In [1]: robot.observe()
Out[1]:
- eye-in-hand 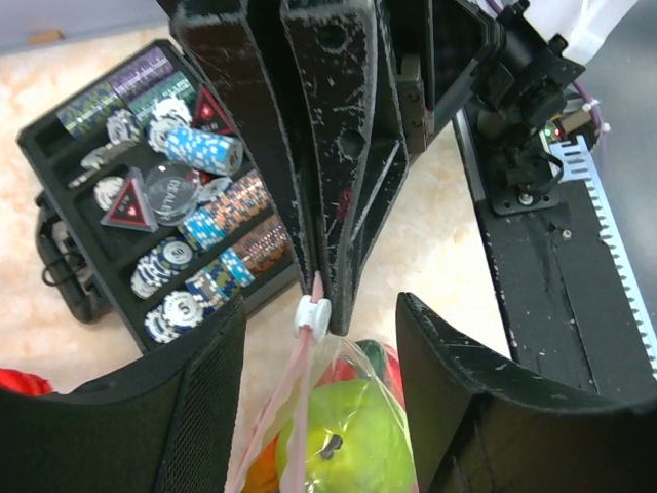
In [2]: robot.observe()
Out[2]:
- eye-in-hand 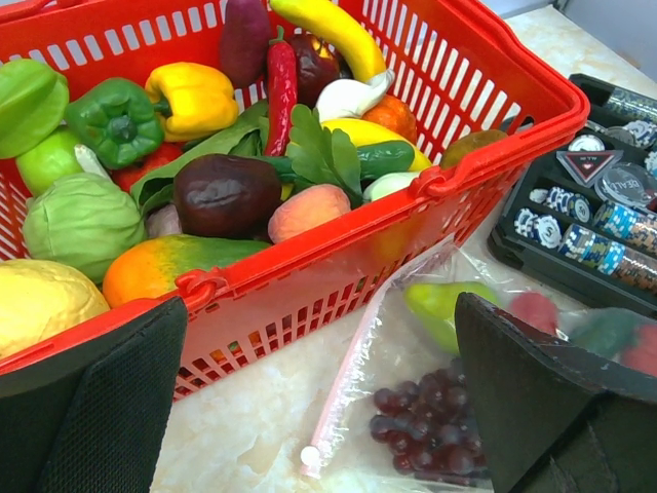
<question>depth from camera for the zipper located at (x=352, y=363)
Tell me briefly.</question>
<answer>The camera is 40.1 cm from the zipper located at (x=352, y=363).</answer>
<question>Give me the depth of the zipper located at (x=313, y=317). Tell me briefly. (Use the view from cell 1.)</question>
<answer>It's about 15.3 cm away.</answer>
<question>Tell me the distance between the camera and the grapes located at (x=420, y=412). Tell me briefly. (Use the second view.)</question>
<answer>The grapes located at (x=420, y=412) sit about 38.9 cm away.</answer>
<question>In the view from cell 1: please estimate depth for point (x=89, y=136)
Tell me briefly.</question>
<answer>Close to 48.5 cm.</answer>
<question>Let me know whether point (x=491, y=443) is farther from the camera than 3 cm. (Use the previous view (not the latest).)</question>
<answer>Yes</answer>
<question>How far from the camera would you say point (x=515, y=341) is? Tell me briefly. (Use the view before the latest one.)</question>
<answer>I'd estimate 42.5 cm.</answer>
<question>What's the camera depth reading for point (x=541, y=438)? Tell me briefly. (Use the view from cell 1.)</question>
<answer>5.3 cm, roughly.</answer>
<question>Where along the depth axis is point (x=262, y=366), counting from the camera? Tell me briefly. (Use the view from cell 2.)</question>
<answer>44.9 cm or so.</answer>
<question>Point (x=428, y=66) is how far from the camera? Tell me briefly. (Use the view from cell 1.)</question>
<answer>Its depth is about 15.5 cm.</answer>
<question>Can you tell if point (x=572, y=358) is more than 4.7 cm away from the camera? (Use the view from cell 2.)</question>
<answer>Yes</answer>
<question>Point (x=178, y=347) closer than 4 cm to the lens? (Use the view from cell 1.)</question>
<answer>No</answer>
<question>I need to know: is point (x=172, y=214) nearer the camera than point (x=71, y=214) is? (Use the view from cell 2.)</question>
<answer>No</answer>
